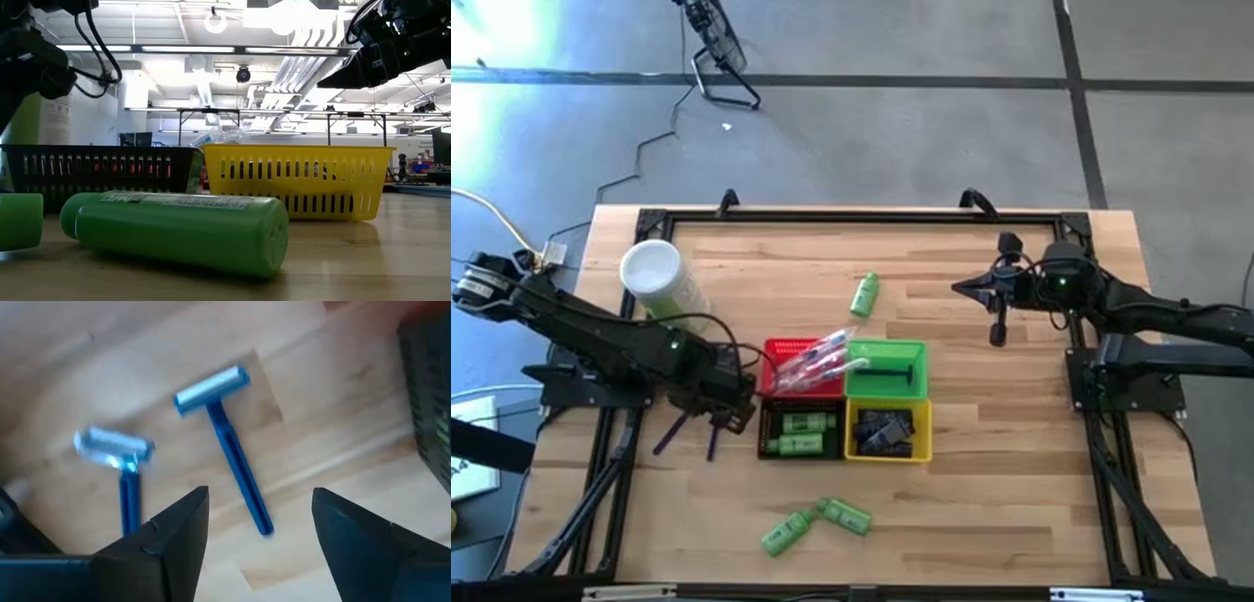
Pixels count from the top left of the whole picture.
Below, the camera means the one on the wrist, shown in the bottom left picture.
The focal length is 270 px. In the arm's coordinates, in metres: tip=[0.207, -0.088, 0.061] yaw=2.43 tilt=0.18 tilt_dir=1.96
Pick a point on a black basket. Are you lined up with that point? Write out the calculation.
Black basket: at (434, 426)
Going straight down, the gripper lands at: (233, 440)
Gap right in the picture ≈ 0.100 m
Gap up in the picture ≈ 0.017 m
Picture right, in the arm's axes = (cos(yaw), sin(yaw)) = (cos(2.43), sin(2.43)) = (-0.757, 0.653)
Picture up, in the arm's axes = (-sin(yaw), cos(yaw)) = (-0.653, -0.757)
Move = gap right × picture right + gap up × picture up = 0.100 × (-0.757, 0.653) + 0.017 × (-0.653, -0.757) = (-0.087, 0.052) m
Target = tip + move = (0.207, -0.088) + (-0.087, 0.052) = (0.120, -0.036) m
Length of the move = √((-0.087)² + 0.052²) = 0.101 m
Lined up (within 0.02 m)? 0.101 ≥ 0.02, so no
